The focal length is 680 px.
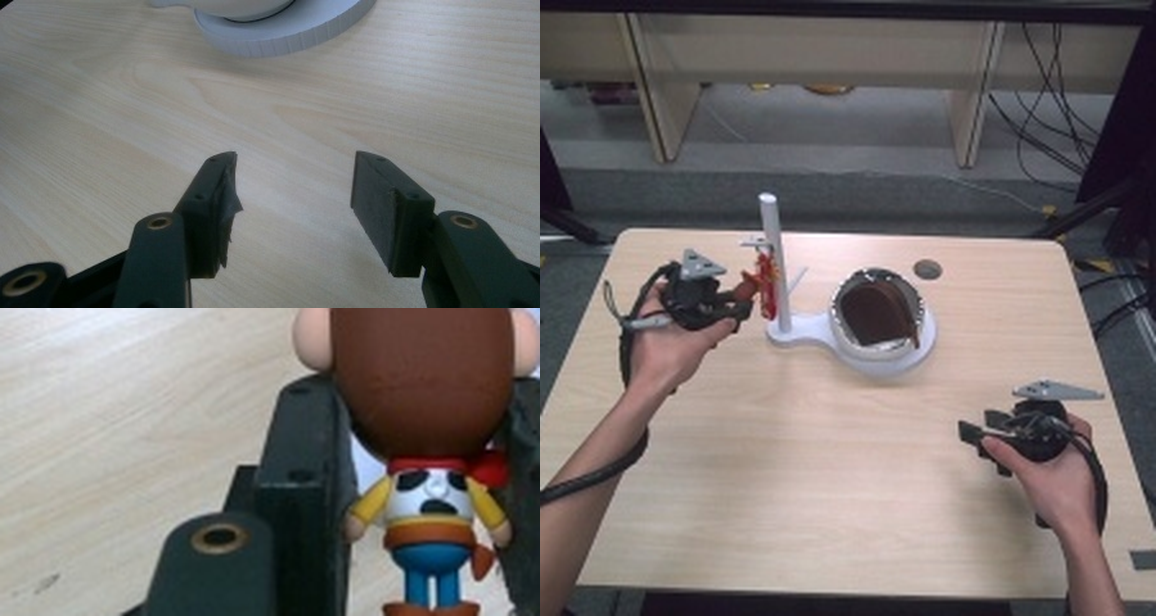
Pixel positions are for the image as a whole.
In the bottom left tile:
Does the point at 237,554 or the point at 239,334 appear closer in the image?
the point at 237,554

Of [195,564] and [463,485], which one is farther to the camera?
[463,485]

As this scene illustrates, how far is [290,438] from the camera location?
8.7 cm

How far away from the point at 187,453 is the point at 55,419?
0.059 meters

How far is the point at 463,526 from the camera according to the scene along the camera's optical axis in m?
0.087

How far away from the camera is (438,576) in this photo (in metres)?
0.090

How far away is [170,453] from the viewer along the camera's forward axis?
0.271 metres

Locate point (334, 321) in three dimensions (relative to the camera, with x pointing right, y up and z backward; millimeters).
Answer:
(10, 22, -106)

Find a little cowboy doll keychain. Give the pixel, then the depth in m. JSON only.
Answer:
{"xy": [425, 413], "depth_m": 0.090}

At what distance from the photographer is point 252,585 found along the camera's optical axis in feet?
0.216

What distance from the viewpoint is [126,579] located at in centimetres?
24.8

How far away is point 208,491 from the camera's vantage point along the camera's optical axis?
0.852 ft

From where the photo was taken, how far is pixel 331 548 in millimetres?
79

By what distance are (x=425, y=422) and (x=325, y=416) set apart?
0.014 m

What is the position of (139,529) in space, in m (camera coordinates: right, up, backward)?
(-0.045, -0.023, -0.257)

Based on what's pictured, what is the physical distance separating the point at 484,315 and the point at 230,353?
0.206 m

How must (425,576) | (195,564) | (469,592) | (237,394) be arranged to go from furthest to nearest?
1. (237,394)
2. (469,592)
3. (425,576)
4. (195,564)

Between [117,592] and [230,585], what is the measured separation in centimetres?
18.9
